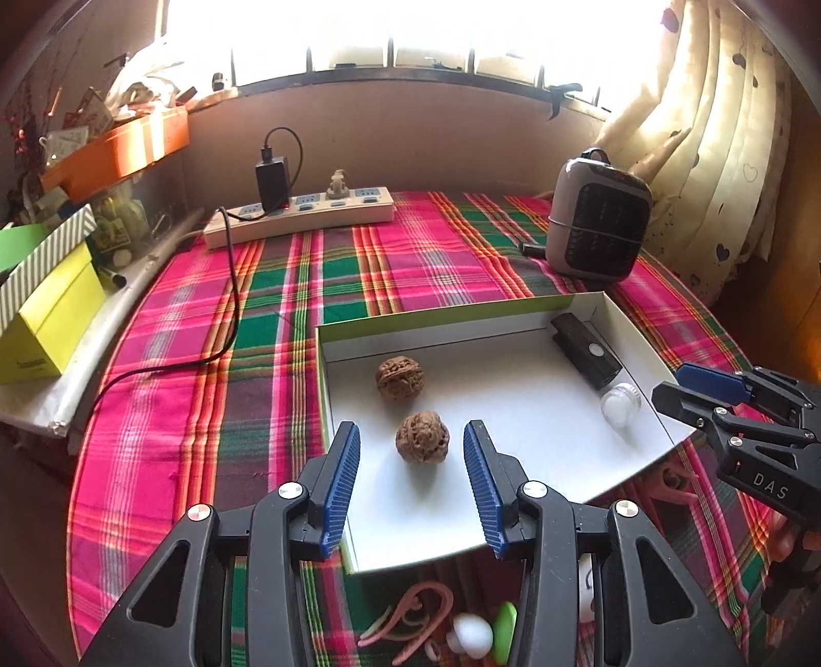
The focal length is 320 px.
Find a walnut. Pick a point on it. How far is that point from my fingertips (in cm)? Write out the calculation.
Where the fingertips would meet: pixel (409, 431), depth ≈ 13.1 cm
Walnut: pixel (423, 438), depth ≈ 15.3 cm
Forward = object depth - fingertip depth = 15.3 - 13.1 = 2.2 cm
Right of the fingertips ≈ 0.7 cm
Down from the fingertips ≈ 1.0 cm
Total distance = √(forward² + right² + down²) = √(2.2² + 0.7² + 1.0²) = 2.5 cm
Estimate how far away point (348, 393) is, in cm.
20.0
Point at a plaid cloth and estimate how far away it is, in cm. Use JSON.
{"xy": [220, 434], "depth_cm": 17.4}
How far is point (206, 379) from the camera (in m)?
0.20
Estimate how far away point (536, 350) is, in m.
0.23
